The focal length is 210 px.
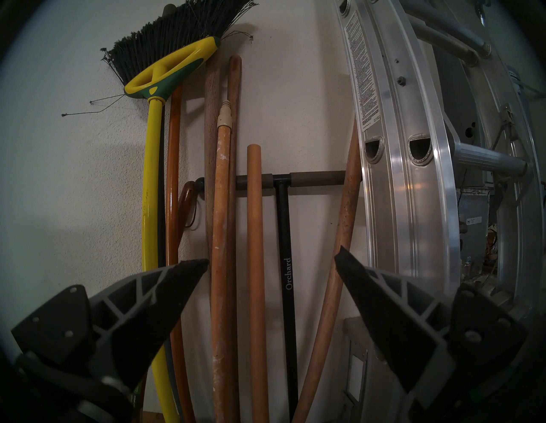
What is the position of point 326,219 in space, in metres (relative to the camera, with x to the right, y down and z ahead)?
(0.141, 0.020, 0.545)

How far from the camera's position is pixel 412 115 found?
248 mm

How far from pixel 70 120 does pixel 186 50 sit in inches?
14.14

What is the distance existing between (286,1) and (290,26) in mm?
96

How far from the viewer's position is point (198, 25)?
0.351 m

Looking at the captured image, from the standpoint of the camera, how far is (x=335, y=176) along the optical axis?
1.607 ft

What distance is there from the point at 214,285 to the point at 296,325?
33.0 centimetres

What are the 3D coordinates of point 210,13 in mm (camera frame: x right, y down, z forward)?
(-128, -405, 350)

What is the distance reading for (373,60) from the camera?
28.1cm

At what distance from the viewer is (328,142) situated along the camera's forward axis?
53.1cm

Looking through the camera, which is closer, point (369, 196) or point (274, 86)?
point (369, 196)

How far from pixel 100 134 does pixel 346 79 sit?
65.0 centimetres

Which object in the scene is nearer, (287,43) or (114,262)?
(114,262)

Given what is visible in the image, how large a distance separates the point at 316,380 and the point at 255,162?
19.63 inches

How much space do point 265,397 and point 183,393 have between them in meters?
0.159

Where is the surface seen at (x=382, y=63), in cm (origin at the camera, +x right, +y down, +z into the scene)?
(16.8, -22.7, 28.0)

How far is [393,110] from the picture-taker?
272mm

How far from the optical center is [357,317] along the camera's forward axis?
0.578m

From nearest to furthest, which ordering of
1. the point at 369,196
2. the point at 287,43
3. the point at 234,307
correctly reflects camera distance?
the point at 369,196 < the point at 234,307 < the point at 287,43

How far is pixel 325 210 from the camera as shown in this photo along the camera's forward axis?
0.543 metres

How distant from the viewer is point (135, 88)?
0.355 metres

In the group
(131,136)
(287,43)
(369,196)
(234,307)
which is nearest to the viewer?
(369,196)

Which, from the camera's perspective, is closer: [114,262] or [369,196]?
[369,196]
